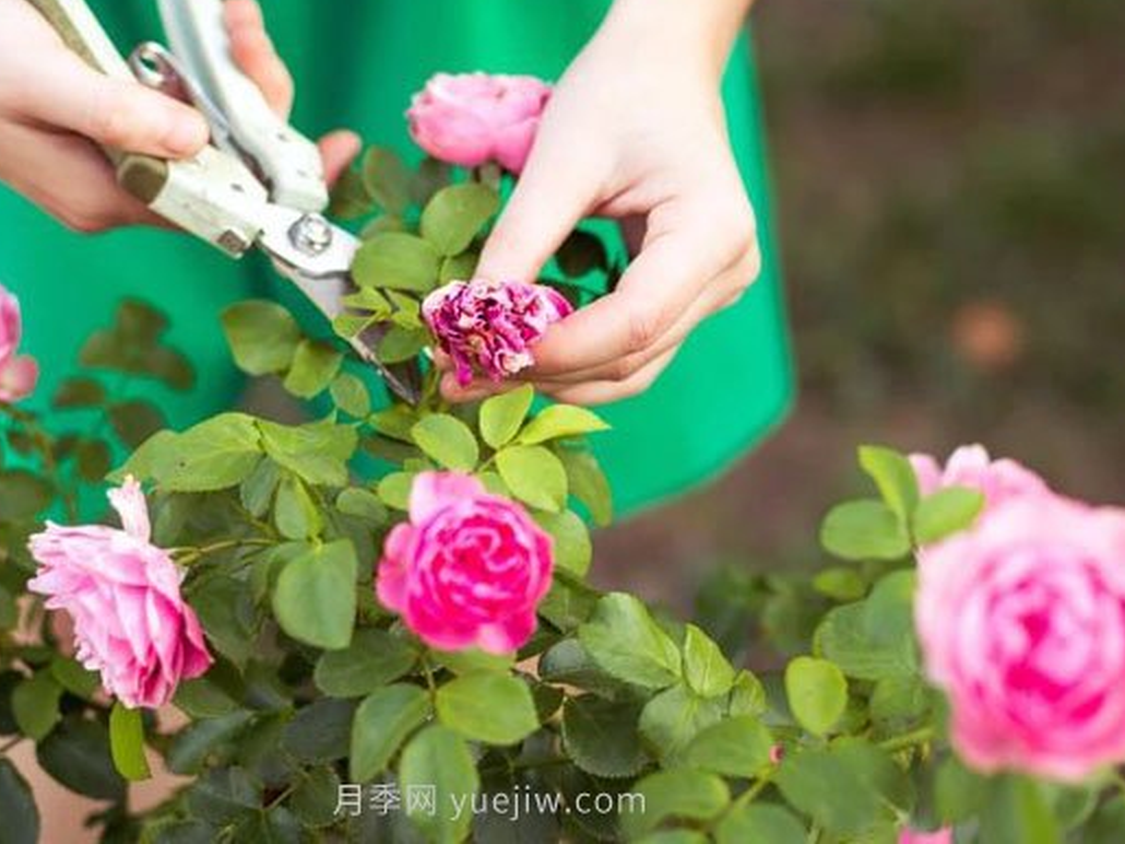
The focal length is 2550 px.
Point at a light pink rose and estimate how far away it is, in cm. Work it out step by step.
Position in the image: (1047, 635)
Edges: (1047, 495), (1047, 777)
Size in pixels = 777 - 495 = 282 px
Actual size: about 6.5 cm
Depth = focal length * actual size / size in pixels = 2550 * 6.5 / 282 = 58.8 cm
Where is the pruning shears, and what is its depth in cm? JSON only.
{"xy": [239, 116], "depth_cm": 84.9}
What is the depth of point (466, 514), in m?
0.654
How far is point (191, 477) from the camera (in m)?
0.704
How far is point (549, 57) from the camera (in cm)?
106.4
